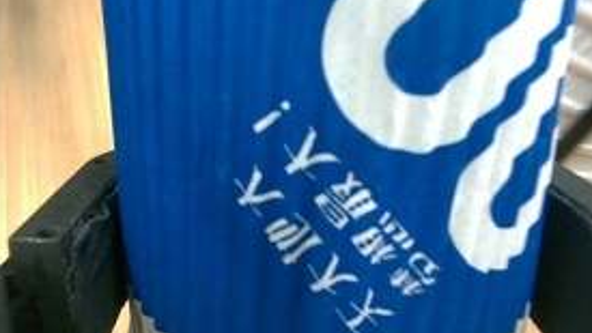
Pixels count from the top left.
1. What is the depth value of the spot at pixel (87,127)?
250 mm.
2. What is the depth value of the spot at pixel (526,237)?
65 mm.
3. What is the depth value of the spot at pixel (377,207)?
54 mm.
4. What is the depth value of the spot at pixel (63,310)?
65 mm.
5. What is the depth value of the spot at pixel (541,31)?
52 mm.
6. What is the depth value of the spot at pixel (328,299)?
59 mm.
